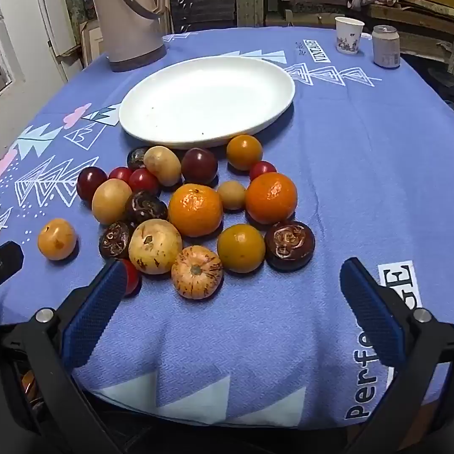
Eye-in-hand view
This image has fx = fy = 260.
**Question:** closer to camera: the white plate or the tan fruit at 198,267?
**Answer:** tan fruit

**Question:** Work out which of the paper cup and the small can is closer to the camera.
**Answer:** small can

**Question:** How broad is the tan fruit at 198,267? [centimeters] Digits only.
**Answer:** 3.6

